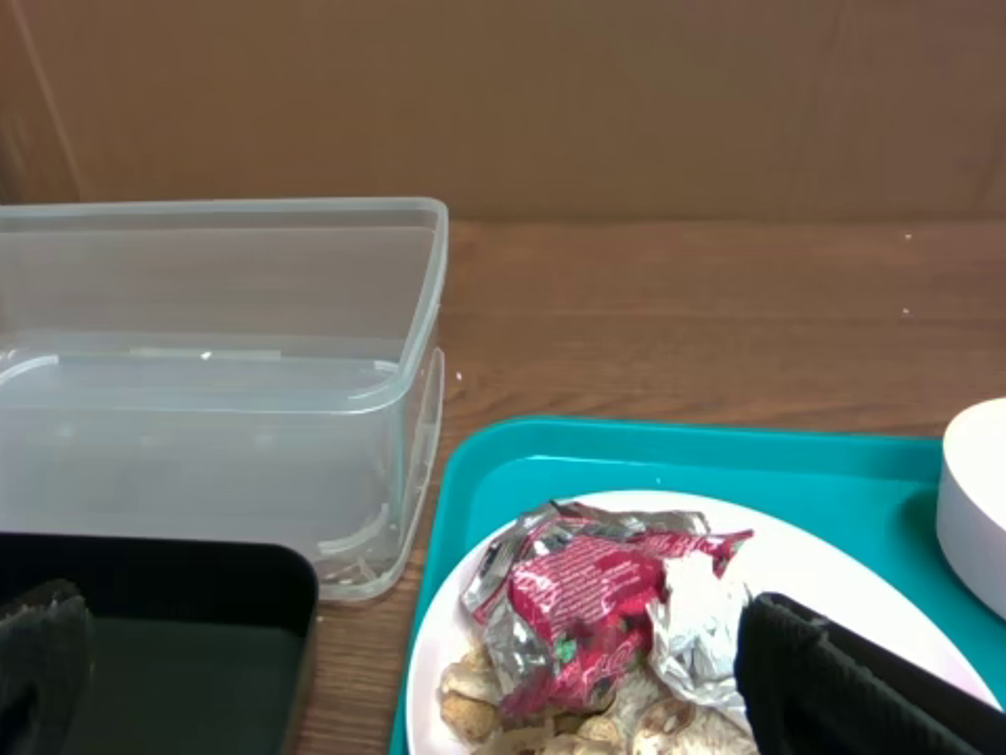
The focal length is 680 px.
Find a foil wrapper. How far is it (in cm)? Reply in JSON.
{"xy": [585, 569], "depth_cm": 20.4}
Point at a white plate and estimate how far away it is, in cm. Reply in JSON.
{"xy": [784, 563], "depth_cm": 27.0}
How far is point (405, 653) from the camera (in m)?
0.27
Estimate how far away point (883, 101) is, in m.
0.51
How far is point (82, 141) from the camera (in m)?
0.65
